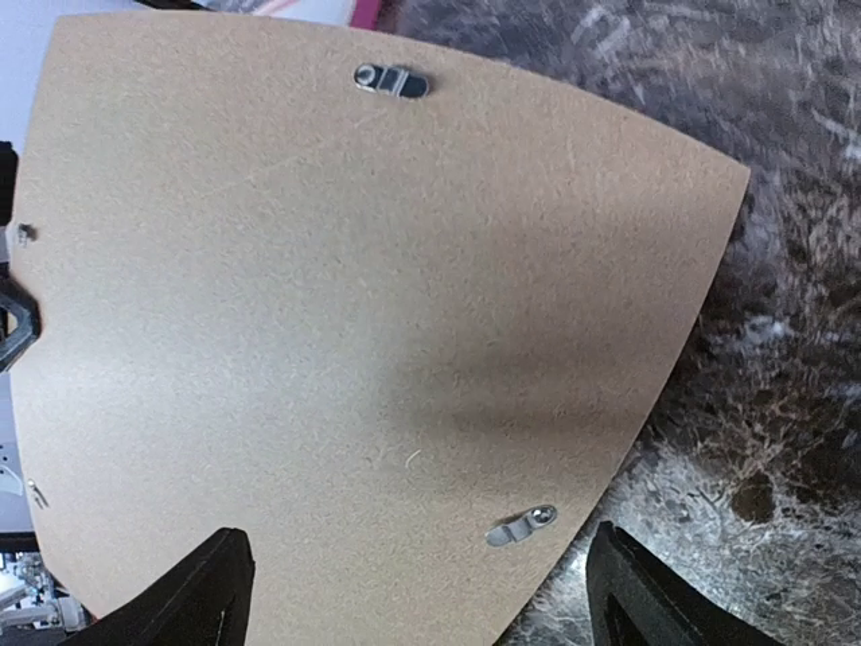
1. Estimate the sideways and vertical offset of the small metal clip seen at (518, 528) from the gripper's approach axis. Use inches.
Right 1.3in, down 1.3in
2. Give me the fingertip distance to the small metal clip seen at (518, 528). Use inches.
About 2.2in
